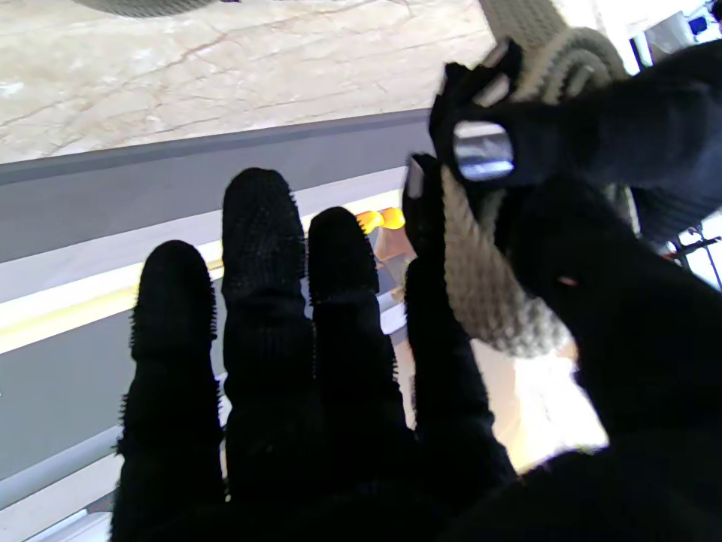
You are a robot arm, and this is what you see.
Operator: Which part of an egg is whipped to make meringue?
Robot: The egg white
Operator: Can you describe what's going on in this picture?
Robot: A black robotic hand with textured fingers is gripping a rolled-up beige woven strap near a pale, marble-look surface.
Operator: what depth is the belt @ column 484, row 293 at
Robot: Maybe 0.114 meters.
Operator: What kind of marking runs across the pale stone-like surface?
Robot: Thin brownish veins
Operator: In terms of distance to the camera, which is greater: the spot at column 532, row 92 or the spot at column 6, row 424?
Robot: The more distant is the spot at column 6, row 424.
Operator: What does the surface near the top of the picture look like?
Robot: It is a cream, marble-look surface with a grey edge.
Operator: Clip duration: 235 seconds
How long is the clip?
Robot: 235 seconds
